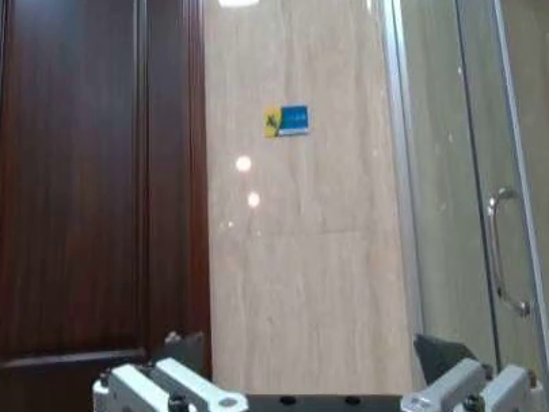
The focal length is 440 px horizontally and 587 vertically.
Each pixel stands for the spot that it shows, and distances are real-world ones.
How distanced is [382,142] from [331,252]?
0.265 m

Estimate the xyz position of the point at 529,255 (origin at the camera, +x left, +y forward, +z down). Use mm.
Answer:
(-388, 652, 56)

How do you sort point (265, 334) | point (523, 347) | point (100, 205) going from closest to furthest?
point (523, 347), point (265, 334), point (100, 205)

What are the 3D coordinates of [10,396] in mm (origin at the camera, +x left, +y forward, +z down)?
(680, 1147, 368)

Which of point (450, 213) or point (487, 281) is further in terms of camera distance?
point (450, 213)

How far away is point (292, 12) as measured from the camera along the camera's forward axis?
1.227m

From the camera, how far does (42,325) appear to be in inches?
46.29

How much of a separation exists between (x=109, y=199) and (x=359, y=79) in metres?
0.738

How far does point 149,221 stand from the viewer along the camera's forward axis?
1.220m

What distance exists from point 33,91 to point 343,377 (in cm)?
105.1

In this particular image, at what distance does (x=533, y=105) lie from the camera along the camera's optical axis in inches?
28.13

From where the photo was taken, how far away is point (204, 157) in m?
1.137

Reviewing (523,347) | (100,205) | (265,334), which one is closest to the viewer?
(523,347)

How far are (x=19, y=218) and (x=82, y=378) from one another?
37.4cm

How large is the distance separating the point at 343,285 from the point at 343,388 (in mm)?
187

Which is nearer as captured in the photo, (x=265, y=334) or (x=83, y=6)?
(x=265, y=334)

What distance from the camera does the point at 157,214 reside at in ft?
4.015

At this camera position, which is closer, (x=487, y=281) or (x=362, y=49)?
(x=487, y=281)

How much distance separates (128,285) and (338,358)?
57.6 cm

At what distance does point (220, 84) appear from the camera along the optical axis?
1.191 m

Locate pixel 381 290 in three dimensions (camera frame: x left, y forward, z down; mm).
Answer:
(-273, 1104, 160)

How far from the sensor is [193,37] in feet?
3.919

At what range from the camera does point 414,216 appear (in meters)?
1.113
